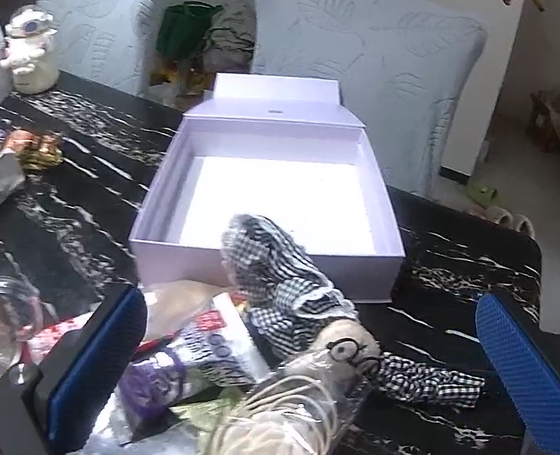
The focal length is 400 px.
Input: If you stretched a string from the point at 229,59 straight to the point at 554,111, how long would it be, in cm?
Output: 203.5 centimeters
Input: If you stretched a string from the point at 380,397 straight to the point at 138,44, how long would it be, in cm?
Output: 64.9 centimeters
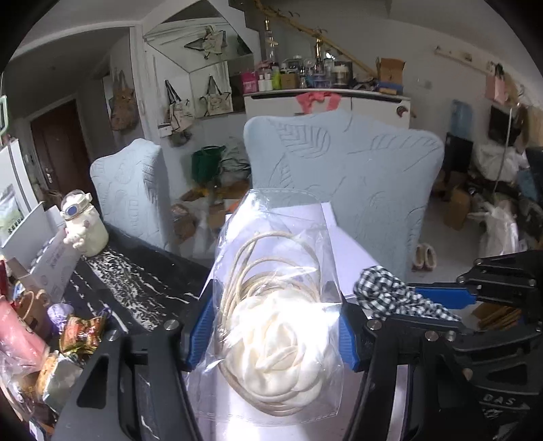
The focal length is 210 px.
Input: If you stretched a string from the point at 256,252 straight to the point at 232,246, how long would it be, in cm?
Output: 1.2 centimeters
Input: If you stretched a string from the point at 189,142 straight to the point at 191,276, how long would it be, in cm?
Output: 190.7 centimeters
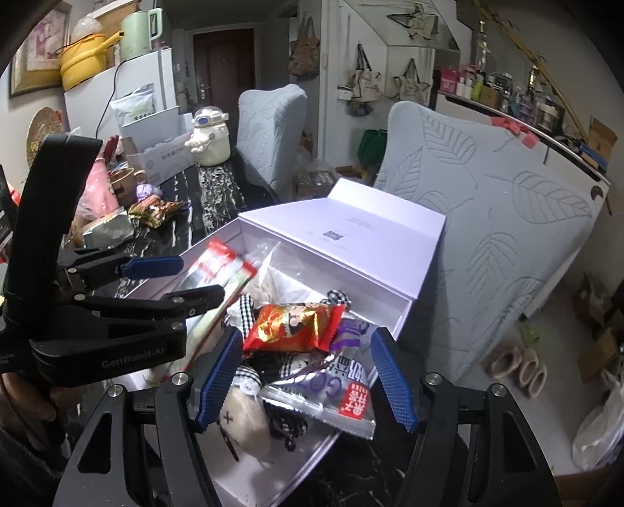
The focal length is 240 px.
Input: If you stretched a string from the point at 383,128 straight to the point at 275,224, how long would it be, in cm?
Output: 216.5 centimeters
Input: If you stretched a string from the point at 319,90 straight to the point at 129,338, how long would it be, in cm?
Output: 198.8 centimeters
